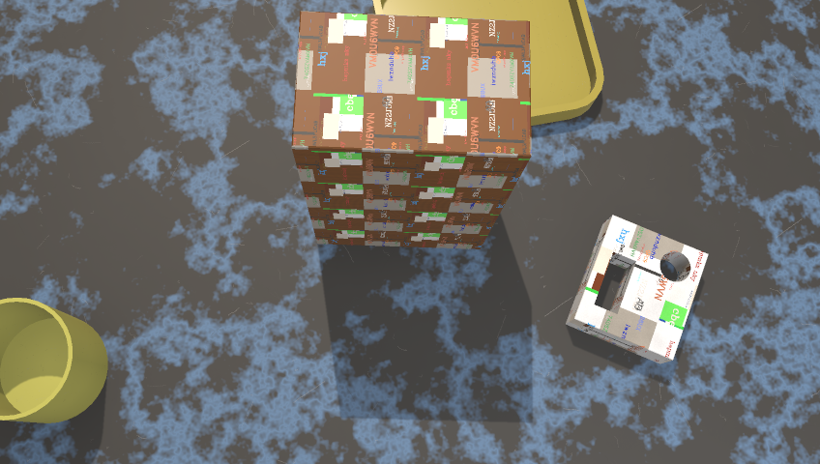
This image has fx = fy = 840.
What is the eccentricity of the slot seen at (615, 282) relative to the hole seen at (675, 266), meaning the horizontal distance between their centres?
Approximately 2.1 inches.

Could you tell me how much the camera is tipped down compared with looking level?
Approximately 75 degrees.

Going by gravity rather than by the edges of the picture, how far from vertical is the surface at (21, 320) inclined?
Approximately 0 degrees.

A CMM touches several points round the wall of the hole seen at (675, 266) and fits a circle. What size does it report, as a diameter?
Approximately 1.0 inches.

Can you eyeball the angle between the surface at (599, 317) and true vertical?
Approximately 90 degrees.

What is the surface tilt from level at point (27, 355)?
Approximately 0 degrees.

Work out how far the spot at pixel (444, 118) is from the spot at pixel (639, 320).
Approximately 11.2 inches.

